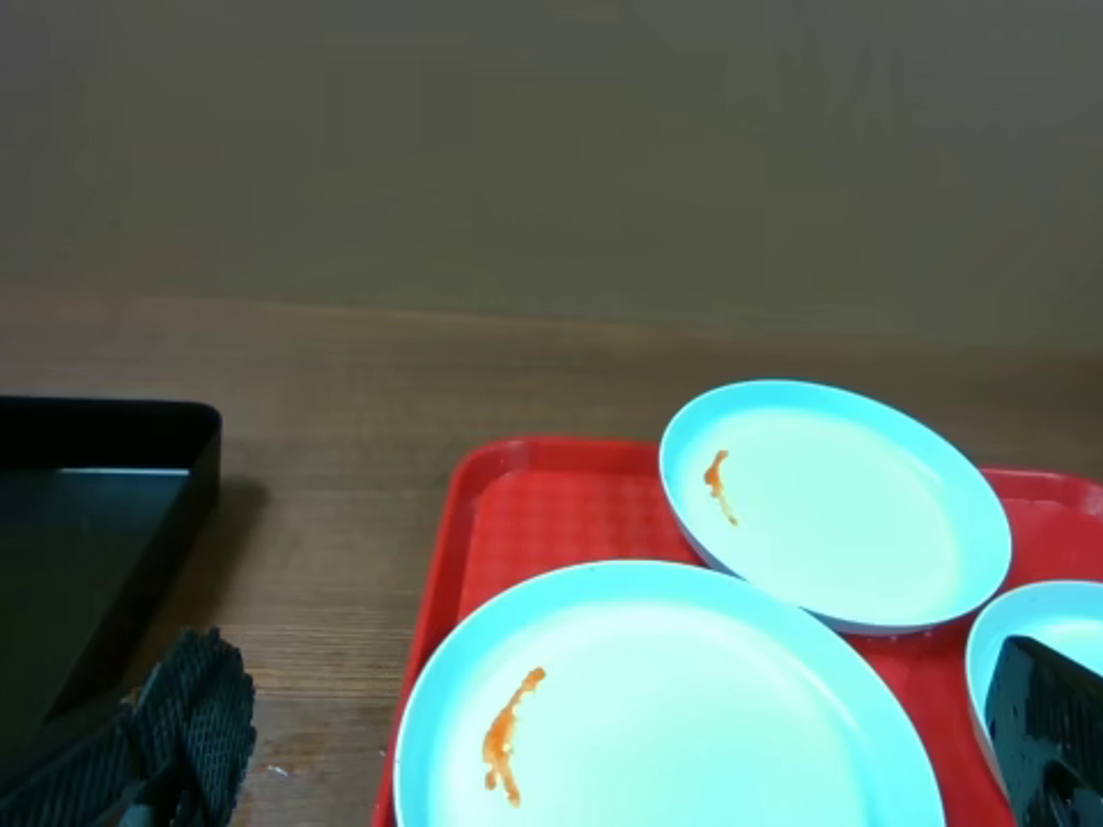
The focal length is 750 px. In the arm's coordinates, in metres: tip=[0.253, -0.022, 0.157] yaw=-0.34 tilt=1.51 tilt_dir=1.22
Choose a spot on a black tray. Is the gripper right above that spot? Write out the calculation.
Black tray: pixel (49, 492)
Where the gripper would land: below the picture
Gap right in the picture ≈ -0.259 m
Gap up in the picture ≈ 0.229 m
Picture right, in the arm's axes = (cos(yaw), sin(yaw)) = (cos(-0.34), sin(-0.34)) = (0.943, -0.333)
Picture up, in the arm's axes = (-sin(yaw), cos(yaw)) = (0.333, 0.943)
Move = gap right × picture right + gap up × picture up = -0.259 × (0.943, -0.333) + 0.229 × (0.333, 0.943) = (-0.168, 0.302) m
Goal = tip + move = (0.253, -0.022) + (-0.168, 0.302) = (0.085, 0.280) m
Distance to move = √((-0.168)² + 0.302²) = 0.346 m
Lined up (within 0.02 m)? 0.346 ≥ 0.02, so no
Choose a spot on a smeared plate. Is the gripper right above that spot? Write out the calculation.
Smeared plate: pixel (706, 715)
Where the gripper would land: below the picture
Gap right in the picture ≈ 0.055 m
Gap up in the picture ≈ 0.129 m
Picture right, in the arm's axes = (cos(yaw), sin(yaw)) = (cos(-0.34), sin(-0.34)) = (0.943, -0.333)
Picture up, in the arm's axes = (-sin(yaw), cos(yaw)) = (0.333, 0.943)
Move = gap right × picture right + gap up × picture up = 0.055 × (0.943, -0.333) + 0.129 × (0.333, 0.943) = (0.095, 0.103) m
Goal = tip + move = (0.253, -0.022) + (0.095, 0.103) = (0.348, 0.081) m
Distance to move = √(0.095² + 0.103²) = 0.140 m
Lined up (within 0.02 m)? 0.140 ≥ 0.02, so no
